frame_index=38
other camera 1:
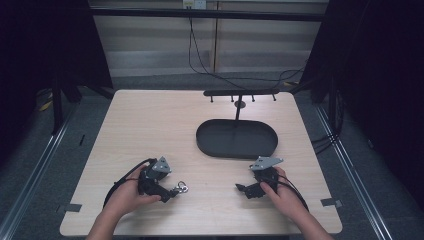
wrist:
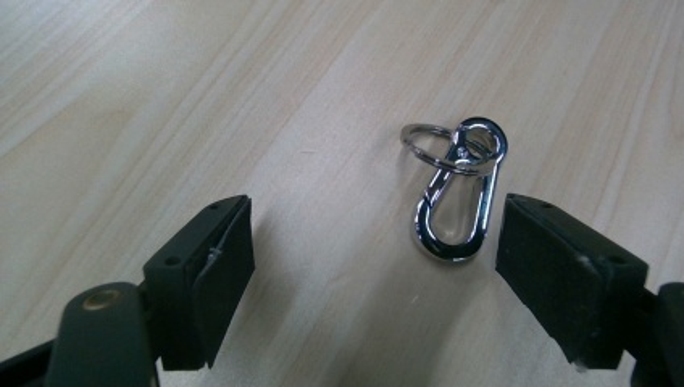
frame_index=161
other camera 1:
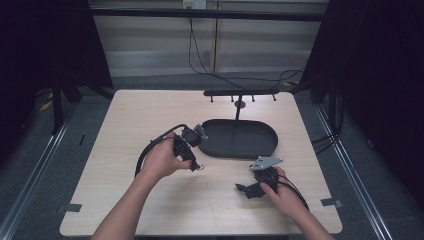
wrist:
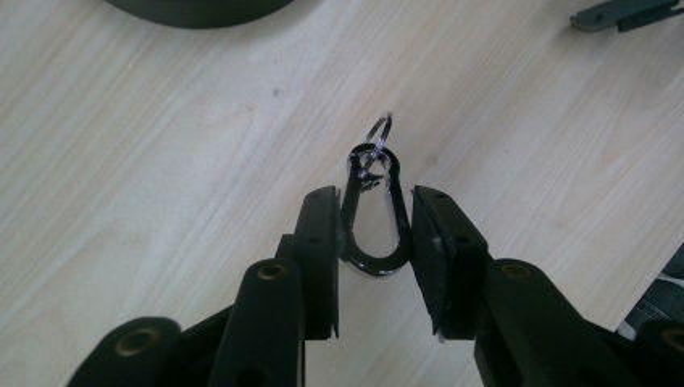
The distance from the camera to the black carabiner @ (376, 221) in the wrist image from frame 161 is 18 cm.
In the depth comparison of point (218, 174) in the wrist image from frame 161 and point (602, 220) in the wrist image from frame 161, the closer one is point (218, 174) in the wrist image from frame 161.
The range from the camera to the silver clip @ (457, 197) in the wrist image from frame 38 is 12 cm.
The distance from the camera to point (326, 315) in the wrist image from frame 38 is 11 cm.
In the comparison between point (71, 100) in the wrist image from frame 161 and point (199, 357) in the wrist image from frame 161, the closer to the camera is point (199, 357) in the wrist image from frame 161.
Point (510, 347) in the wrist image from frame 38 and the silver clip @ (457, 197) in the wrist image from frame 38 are 5 cm apart.
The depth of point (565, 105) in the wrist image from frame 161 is 19 cm.
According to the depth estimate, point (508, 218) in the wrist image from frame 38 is 9 cm from the camera.
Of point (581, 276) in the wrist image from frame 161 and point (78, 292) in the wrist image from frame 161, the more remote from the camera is point (581, 276) in the wrist image from frame 161.
